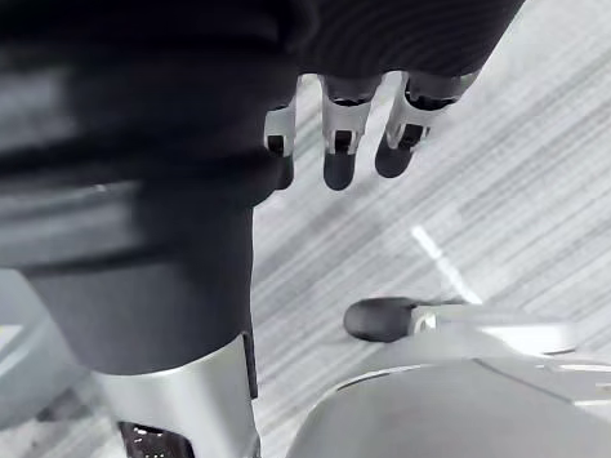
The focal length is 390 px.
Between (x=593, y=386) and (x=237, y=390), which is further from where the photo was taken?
(x=593, y=386)

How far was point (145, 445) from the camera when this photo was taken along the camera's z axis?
0.201 ft

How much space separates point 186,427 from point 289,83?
5.7 centimetres

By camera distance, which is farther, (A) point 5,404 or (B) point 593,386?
(A) point 5,404

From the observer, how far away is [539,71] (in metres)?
0.593

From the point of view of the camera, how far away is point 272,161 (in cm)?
6.3

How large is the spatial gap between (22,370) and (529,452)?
512mm

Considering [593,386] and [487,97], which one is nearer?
[593,386]

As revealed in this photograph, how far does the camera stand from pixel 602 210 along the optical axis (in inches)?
20.74

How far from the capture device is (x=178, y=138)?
4.8cm

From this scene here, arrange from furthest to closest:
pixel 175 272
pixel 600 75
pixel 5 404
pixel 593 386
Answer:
pixel 600 75 > pixel 5 404 > pixel 593 386 > pixel 175 272

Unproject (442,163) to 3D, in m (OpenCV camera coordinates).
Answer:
(0.198, -0.094, 0.598)

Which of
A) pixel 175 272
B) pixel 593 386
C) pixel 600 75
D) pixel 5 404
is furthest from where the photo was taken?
pixel 600 75

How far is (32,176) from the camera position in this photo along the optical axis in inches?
1.74

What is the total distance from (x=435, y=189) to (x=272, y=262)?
0.270 meters

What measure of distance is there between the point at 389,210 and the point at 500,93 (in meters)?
0.223

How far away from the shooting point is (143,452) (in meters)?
0.062

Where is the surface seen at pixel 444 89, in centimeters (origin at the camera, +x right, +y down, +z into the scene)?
(4.6, -4.6, 14.0)

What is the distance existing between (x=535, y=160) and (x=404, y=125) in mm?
470

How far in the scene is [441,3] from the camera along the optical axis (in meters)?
0.085

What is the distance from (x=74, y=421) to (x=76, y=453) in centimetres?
5.2

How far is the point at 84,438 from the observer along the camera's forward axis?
578 millimetres

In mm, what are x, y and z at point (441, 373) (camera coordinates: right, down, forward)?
(52, 55, 147)
